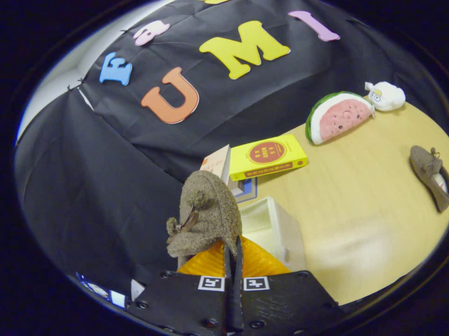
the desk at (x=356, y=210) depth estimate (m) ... 0.261
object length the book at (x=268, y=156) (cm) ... 26.5
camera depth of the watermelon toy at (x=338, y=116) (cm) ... 39.9
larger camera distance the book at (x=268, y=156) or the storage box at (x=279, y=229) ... book
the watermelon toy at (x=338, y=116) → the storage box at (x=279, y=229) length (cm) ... 45.5
